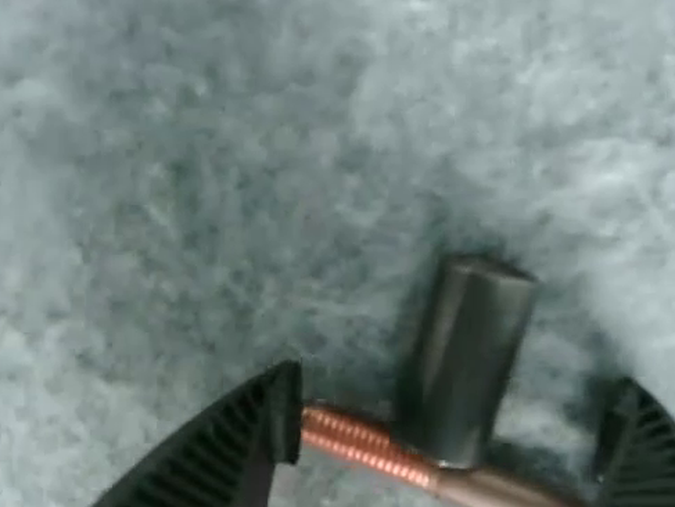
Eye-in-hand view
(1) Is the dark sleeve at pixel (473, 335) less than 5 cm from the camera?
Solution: No
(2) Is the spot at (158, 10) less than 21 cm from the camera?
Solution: Yes
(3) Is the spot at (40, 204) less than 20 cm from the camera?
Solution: Yes
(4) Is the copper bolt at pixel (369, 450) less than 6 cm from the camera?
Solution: No
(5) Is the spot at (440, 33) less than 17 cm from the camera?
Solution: Yes
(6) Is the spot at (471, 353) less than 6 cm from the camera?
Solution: No
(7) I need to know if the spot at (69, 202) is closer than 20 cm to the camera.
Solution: Yes
